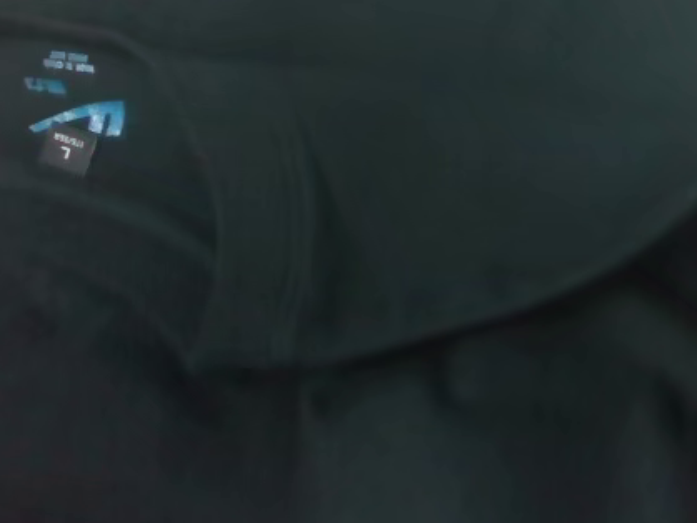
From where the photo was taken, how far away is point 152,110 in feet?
1.074

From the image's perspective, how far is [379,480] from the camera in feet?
0.827

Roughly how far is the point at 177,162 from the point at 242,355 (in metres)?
0.071

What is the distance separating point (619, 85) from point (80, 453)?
0.586ft

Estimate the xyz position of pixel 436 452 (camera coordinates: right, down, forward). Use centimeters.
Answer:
(2.2, 4.7, 25.0)

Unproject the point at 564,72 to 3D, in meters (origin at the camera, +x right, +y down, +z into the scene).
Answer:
(0.062, -0.054, 0.284)

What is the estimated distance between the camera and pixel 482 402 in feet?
0.824

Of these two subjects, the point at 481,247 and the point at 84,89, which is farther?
the point at 84,89

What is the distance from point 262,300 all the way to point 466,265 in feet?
0.191

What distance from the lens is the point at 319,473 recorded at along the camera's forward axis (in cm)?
25.9

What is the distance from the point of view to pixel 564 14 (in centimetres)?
29.2

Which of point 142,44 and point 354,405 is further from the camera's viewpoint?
point 142,44

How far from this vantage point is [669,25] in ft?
0.913

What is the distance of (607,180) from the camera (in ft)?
0.869

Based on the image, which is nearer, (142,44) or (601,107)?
(601,107)

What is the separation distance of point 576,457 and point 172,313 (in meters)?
0.121

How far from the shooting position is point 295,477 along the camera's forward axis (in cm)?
26.0

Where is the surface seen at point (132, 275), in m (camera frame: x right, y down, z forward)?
(-0.063, 0.004, 0.303)

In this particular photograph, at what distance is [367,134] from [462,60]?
0.118 feet

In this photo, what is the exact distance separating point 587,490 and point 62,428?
5.70 inches

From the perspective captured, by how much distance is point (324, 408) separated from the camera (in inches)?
10.45
